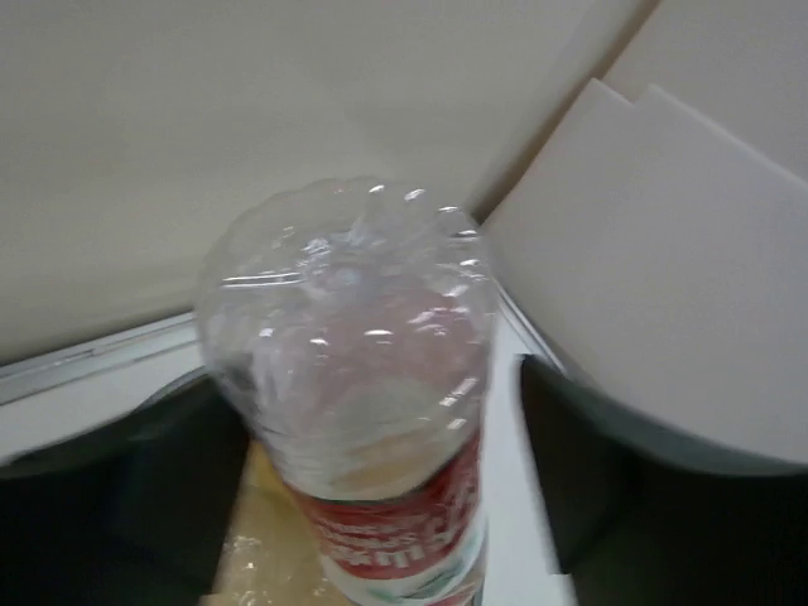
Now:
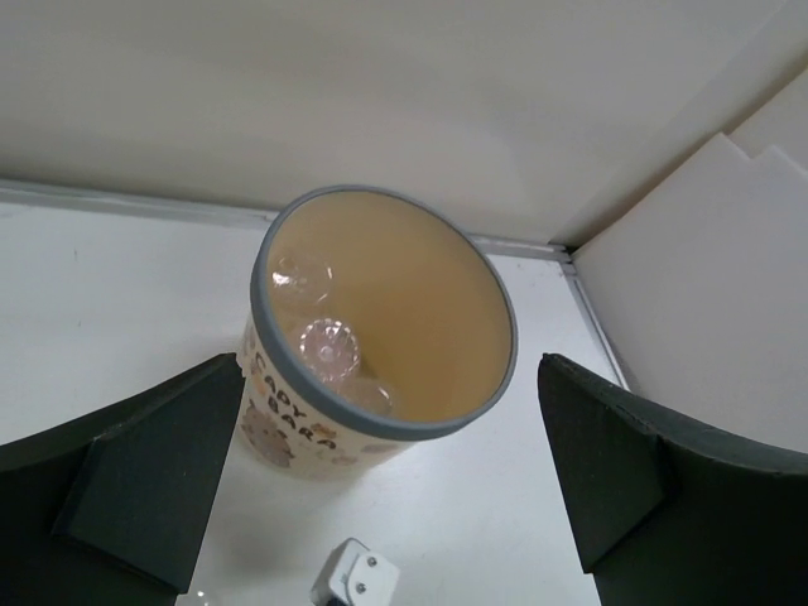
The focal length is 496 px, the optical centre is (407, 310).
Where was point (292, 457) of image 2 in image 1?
out of view
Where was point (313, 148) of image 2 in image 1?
[118, 261]
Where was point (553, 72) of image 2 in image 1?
[399, 75]
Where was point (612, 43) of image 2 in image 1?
[461, 22]
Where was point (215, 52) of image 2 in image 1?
out of view
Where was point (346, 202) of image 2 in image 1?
hidden
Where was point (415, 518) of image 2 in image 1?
out of view
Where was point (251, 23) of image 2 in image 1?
out of view
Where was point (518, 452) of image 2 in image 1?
[488, 515]
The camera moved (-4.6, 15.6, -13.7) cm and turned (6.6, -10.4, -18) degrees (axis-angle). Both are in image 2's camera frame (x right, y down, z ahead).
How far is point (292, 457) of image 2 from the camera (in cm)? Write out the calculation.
Same point in image 1: out of view, so can't triangulate
Depth ≈ 46.7 cm
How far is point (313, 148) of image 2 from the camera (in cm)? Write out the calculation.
Same point in image 1: (118, 261)
Lens distortion: small
Corrected for the turn = (118, 261) rotated by (-6.6, 10.4, 18) degrees = (247, 253)
Parallax in y = 253 - 148 = 105 px
Pixels from centre = 253 - 310 = -57 px
Depth = (focal length × move down - pixels from centre × move ahead) / parallax = (496 × 15.6 - (-57) × (-13.7)) / 105 = (7737.6 - 780.9) / 105 = 6956.7 / 105 = 66.3 cm
